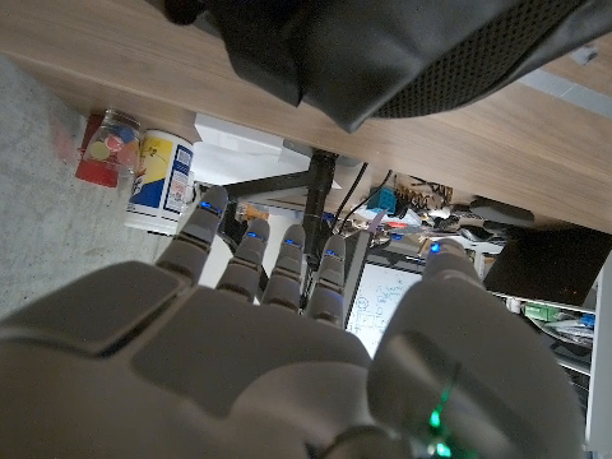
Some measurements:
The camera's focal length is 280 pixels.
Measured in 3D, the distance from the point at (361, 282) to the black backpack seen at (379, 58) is 80 inches.
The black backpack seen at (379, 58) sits 5 inches from the camera.
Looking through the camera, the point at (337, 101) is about 6 inches away.
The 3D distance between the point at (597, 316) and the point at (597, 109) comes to 72 inches.
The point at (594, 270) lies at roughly 23 inches from the camera.
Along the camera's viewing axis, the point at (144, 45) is 12 inches out.
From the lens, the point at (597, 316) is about 54 inches away.
